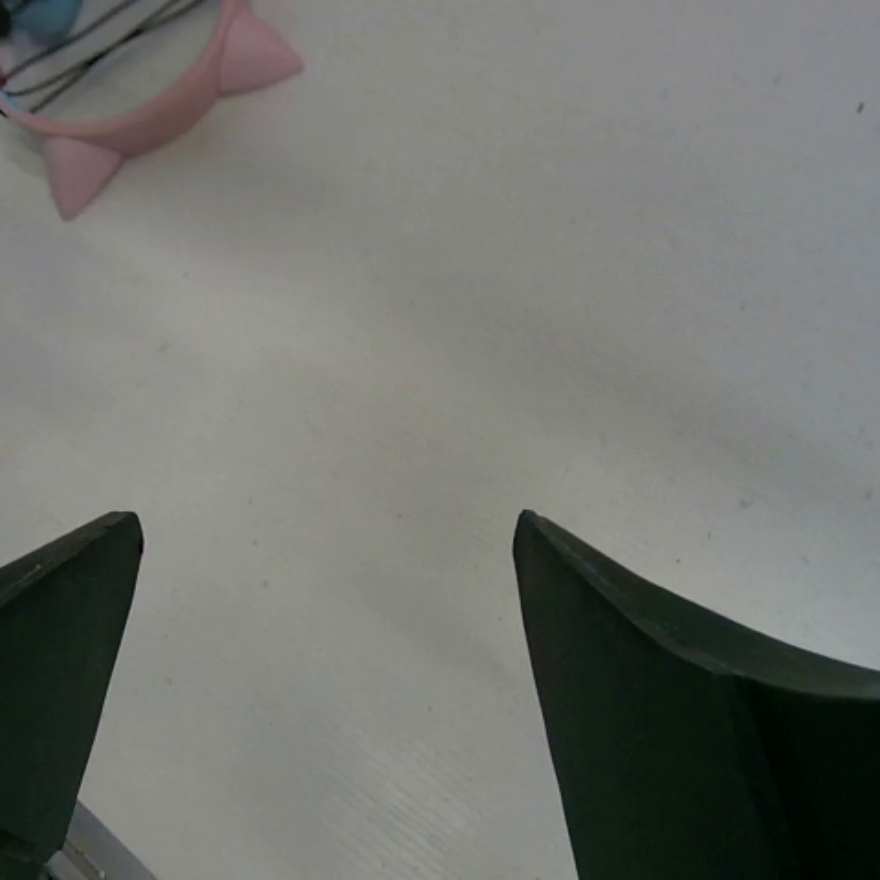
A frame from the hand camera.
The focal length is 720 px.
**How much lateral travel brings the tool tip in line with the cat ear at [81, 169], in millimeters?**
170 millimeters to the left

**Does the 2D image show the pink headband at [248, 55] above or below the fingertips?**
above

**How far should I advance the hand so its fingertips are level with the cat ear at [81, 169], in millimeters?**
341 millimeters

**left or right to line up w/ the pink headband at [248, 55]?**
left

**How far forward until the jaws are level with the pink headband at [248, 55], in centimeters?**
40.2 centimeters

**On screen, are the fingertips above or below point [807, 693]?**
above

